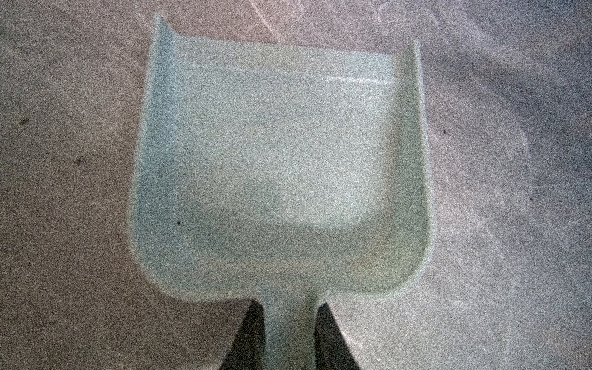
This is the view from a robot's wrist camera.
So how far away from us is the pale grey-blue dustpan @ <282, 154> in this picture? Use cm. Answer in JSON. {"estimate_cm": 12}
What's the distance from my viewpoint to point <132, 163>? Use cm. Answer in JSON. {"estimate_cm": 10}
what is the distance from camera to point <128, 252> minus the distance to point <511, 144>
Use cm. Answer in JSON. {"estimate_cm": -9}
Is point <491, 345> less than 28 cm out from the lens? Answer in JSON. {"estimate": true}
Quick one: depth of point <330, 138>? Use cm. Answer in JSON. {"estimate_cm": 13}
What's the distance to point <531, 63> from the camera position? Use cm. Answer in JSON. {"estimate_cm": 21}
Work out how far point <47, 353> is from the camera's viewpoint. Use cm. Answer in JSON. {"estimate_cm": 8}
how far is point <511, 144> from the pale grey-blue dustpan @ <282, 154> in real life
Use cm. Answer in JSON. {"estimate_cm": 22}
